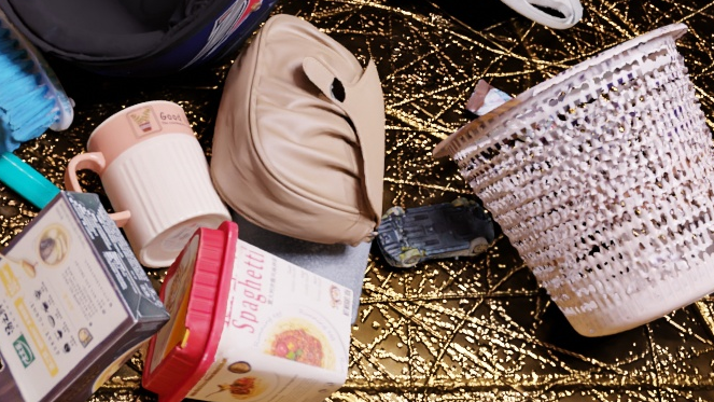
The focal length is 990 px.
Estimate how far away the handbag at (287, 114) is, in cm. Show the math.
Edges: (297, 16), (297, 239)
True size ~ 18.3 cm
Apparent size = 239 - 16 = 223 px
Depth = focal length * true size / apparent size = 990 * 18.3 / 223 = 81.2 cm
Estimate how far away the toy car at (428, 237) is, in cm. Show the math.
Edges: (376, 242), (495, 225)
True size ~ 10.2 cm
Apparent size = sqrt((495 - 376)**2 + (242 - 225)**2) = 120 px
Depth = focal length * true size / apparent size = 990 * 10.2 / 120 = 84.2 cm
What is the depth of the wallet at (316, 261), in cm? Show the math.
Edges: (232, 218), (370, 249)
True size ~ 11.5 cm
Apparent size = sqrt((370 - 232)**2 + (249 - 218)**2) = 141 px
Depth = focal length * true size / apparent size = 990 * 11.5 / 141 = 80.7 cm
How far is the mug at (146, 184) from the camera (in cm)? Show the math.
Edges: (103, 122), (191, 237)
True size ~ 11.2 cm
Apparent size = sqrt((191 - 103)**2 + (237 - 122)**2) = 145 px
Depth = focal length * true size / apparent size = 990 * 11.2 / 145 = 76.5 cm
